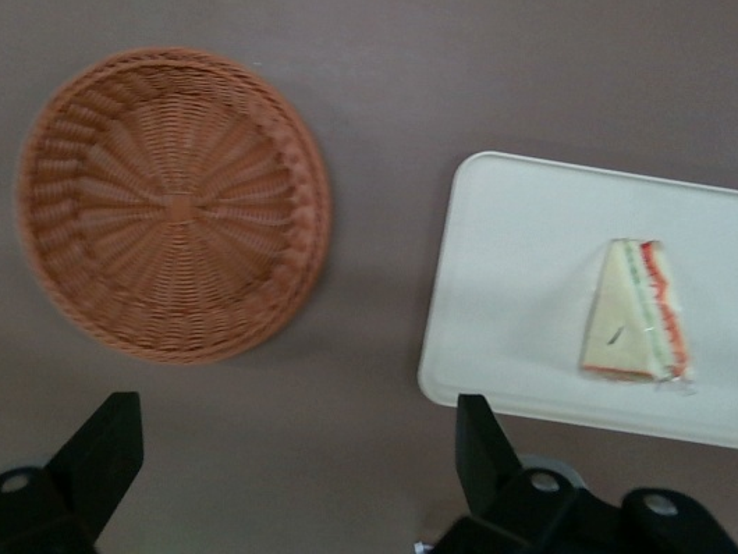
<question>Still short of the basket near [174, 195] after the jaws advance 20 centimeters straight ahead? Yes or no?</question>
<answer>yes</answer>
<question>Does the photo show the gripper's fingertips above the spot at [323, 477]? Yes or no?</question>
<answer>Yes.</answer>
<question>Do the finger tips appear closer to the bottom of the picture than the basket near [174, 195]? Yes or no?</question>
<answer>Yes.</answer>
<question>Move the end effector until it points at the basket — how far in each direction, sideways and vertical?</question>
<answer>Shift it 15.1 centimeters left and 2.2 centimeters up.</answer>
